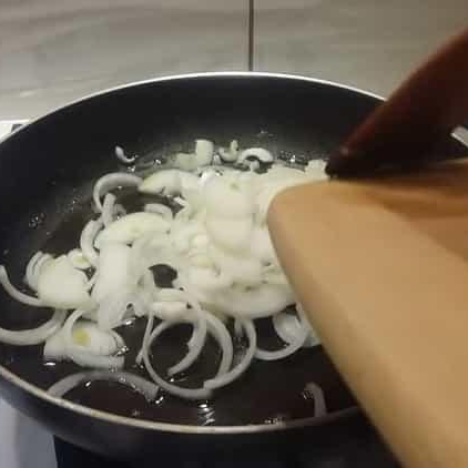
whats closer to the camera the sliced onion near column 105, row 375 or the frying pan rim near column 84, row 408 The frying pan rim.
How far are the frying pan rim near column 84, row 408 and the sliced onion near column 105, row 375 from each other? Roughly 9.2 centimetres.
